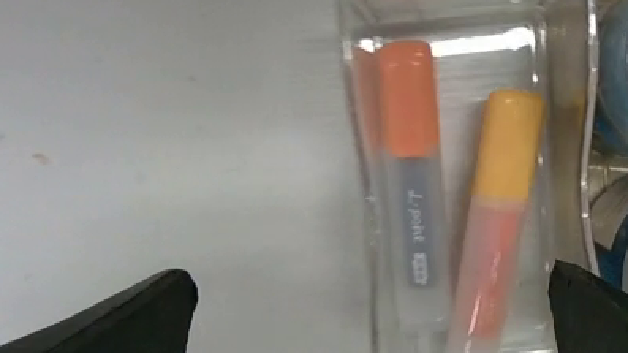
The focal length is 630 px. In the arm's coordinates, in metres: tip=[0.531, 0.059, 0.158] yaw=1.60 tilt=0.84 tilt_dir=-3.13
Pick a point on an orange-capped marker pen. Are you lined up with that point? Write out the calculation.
Orange-capped marker pen: pixel (513, 114)
Going straight down, the gripper lands at: (378, 233)
Gap right in the picture ≈ 0.054 m
Gap up in the picture ≈ 0.048 m
Picture right, in the arm's axes = (cos(yaw), sin(yaw)) = (cos(1.60), sin(1.60)) = (-0.029, 1.000)
Picture up, in the arm's axes = (-sin(yaw), cos(yaw)) = (-1.000, -0.029)
Move = gap right × picture right + gap up × picture up = 0.054 × (-0.029, 1.000) + 0.048 × (-1.000, -0.029) = (-0.050, 0.053) m
New position = tip + move = (0.531, 0.059) + (-0.050, 0.053) = (0.481, 0.112) m
Distance to move = √((-0.050)² + 0.053²) = 0.073 m
Lined up (within 0.02 m)? 0.073 ≥ 0.02, so no
